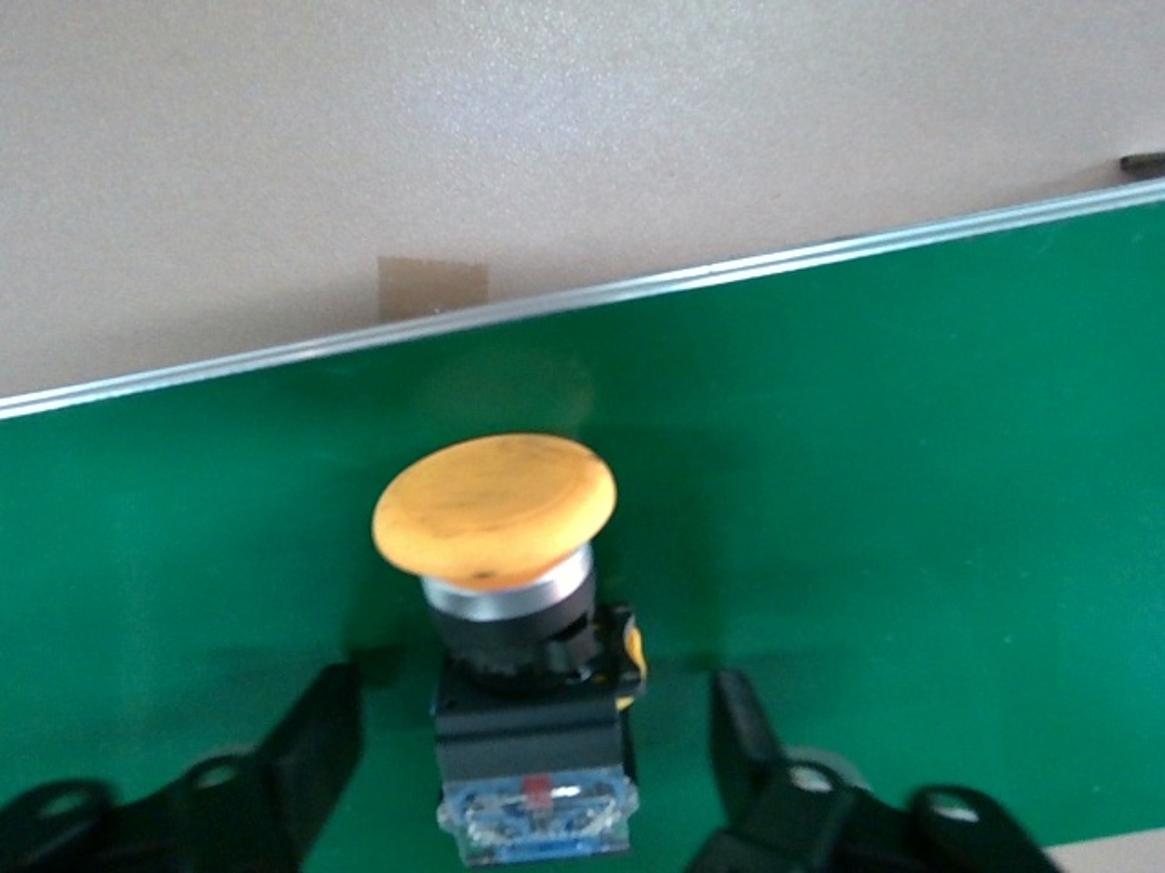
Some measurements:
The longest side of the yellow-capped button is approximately 4 cm.
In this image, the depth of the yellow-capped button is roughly 12 cm.
